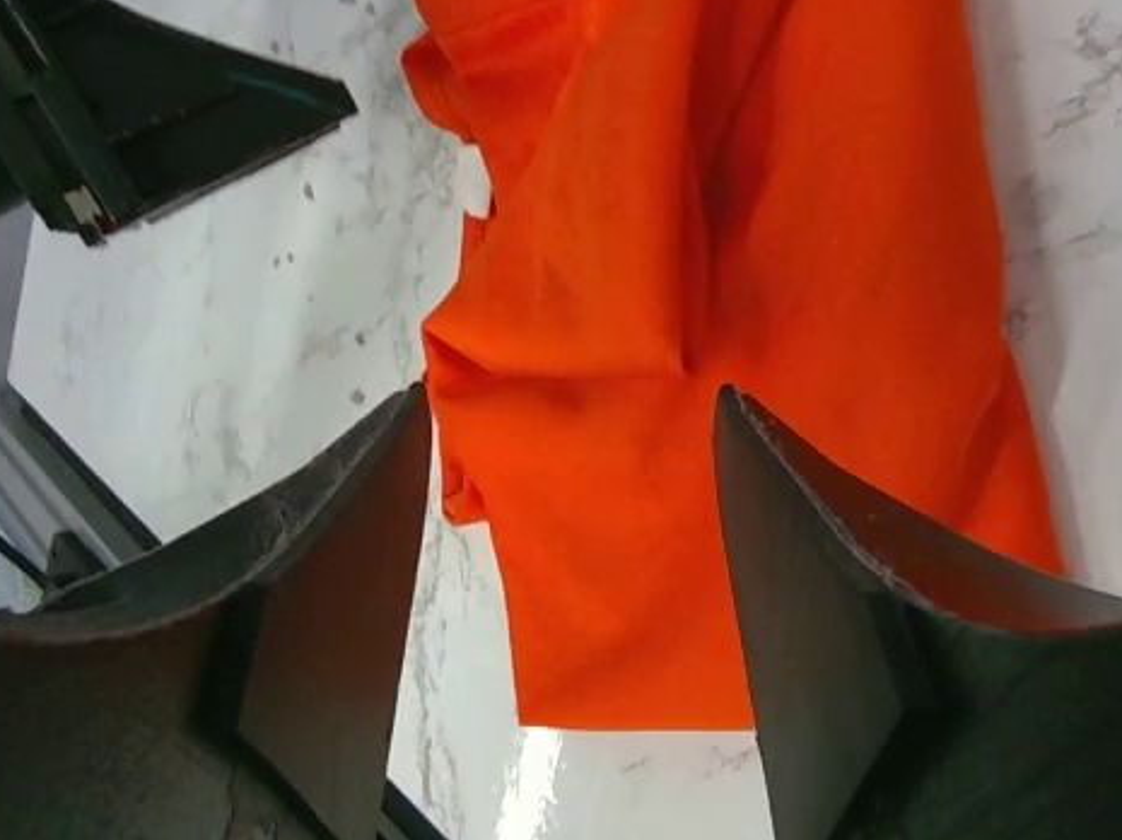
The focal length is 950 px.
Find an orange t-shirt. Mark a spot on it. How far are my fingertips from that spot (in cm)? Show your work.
Where the fingertips would meet: at (569, 416), depth ≈ 14.9 cm
Orange t-shirt: at (696, 42), depth ≈ 25.4 cm
Forward = object depth - fingertip depth = 25.4 - 14.9 = 10.5 cm
Right of the fingertips ≈ 3.3 cm
Down from the fingertips ≈ -8.6 cm
Total distance = √(forward² + right² + down²) = √(10.5² + 3.3² + (-8.6)²) = 14.0 cm
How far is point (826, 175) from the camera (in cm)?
23.8
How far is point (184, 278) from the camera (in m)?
0.525
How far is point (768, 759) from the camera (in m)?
0.111
